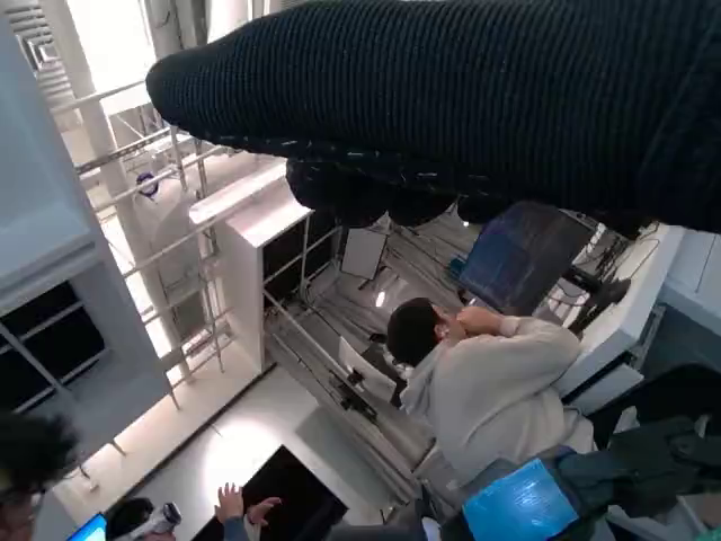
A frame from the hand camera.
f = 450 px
Question: Guess how far the point at x=336, y=54 is from the lens. I need it in metres. Leave out the unit.
Answer: 0.066

Question: How far is the person at x=486, y=382 from where the picture was taken? I need it in metres. Leave out the unit.
Answer: 1.015

Question: Measure how far the person at x=486, y=382 and the point at x=521, y=355 are from each other. I need it in metres. Leave out the unit.
Answer: 0.098

